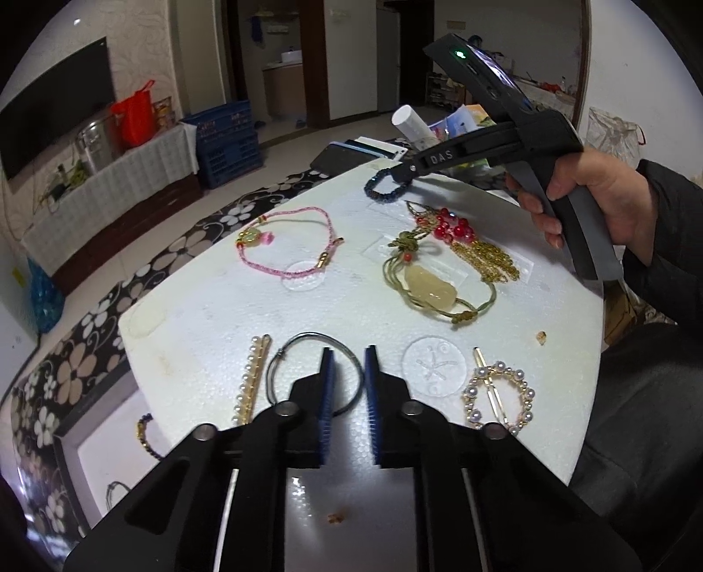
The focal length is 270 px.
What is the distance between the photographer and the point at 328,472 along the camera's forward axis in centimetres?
9.4

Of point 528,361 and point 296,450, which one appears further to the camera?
point 528,361

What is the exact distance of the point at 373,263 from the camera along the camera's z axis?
17.6 centimetres

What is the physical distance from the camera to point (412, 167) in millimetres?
220

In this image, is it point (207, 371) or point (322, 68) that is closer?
point (207, 371)

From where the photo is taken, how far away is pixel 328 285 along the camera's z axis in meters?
0.164

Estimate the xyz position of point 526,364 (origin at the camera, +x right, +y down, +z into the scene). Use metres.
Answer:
(0.095, 0.040, 0.122)

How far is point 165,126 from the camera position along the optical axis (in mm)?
1052

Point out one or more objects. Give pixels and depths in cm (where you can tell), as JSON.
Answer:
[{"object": "white foam board", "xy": [211, 317], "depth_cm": 15.0}, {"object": "pearl hair clip", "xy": [253, 379], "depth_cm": 12.2}, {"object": "pearl ring clip", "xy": [499, 398]}, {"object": "yellow stone", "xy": [429, 286], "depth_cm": 15.6}, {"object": "pink cord bracelet", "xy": [286, 247]}, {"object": "thin metal bangle", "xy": [303, 341]}]

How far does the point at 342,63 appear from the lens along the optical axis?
192.7cm

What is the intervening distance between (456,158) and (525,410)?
15.9 centimetres

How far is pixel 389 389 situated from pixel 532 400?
0.259ft

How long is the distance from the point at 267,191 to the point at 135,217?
126.1 centimetres

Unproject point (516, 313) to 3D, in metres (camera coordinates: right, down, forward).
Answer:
(0.101, 0.014, 0.145)

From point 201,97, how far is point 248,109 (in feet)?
1.315

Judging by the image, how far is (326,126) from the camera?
7.594 feet

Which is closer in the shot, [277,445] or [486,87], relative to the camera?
[277,445]

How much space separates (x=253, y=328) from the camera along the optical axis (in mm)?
145
